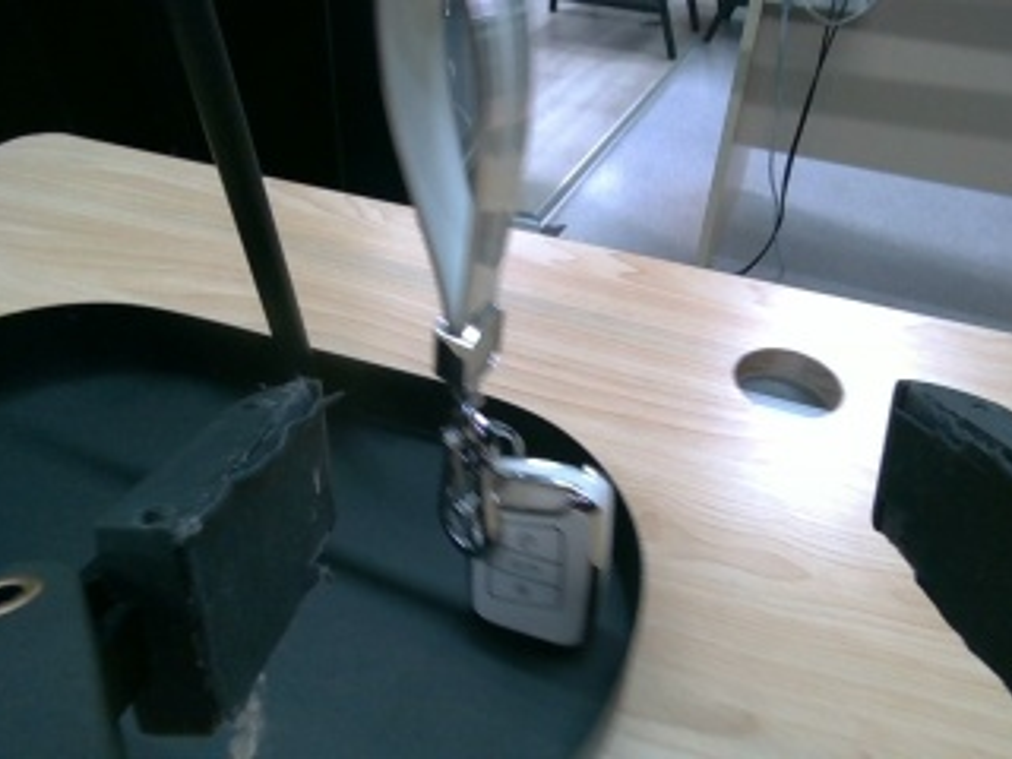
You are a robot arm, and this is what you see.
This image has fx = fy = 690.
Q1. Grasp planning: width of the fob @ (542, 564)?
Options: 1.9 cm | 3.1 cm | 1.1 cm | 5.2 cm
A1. 3.1 cm

